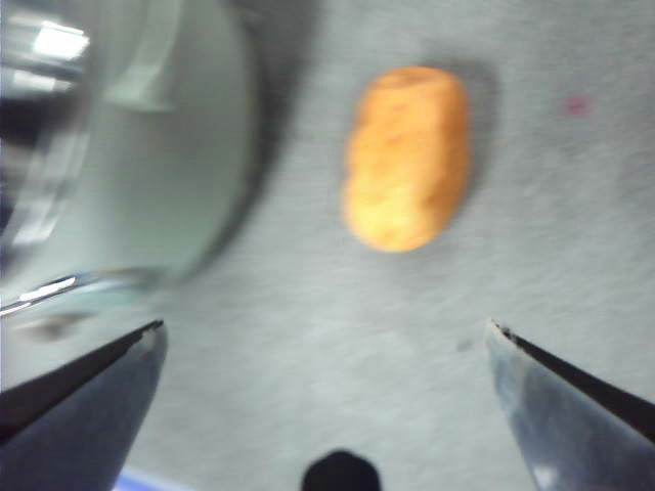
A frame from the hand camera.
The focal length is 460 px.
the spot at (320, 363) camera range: 11.8in
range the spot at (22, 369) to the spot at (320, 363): 13.5in
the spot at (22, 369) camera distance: 18.0in
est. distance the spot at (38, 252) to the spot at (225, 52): 5.9in
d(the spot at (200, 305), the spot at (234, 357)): 1.9in
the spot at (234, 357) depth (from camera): 13.1in
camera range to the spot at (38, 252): 8.6in
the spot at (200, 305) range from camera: 13.8in
